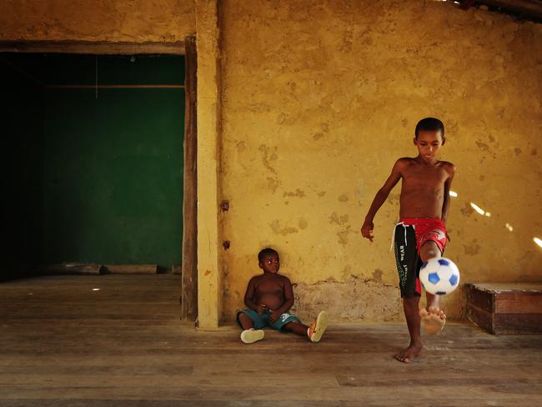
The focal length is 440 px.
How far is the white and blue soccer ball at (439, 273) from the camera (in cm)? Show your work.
Endpoints: (419, 276), (460, 276)
Real size ≈ 22.7 cm
Apparent size = 460 − 419 = 41 px
Depth = focal length × real size ÷ apparent size = 440 × 22.7 ÷ 41 = 243.6 cm
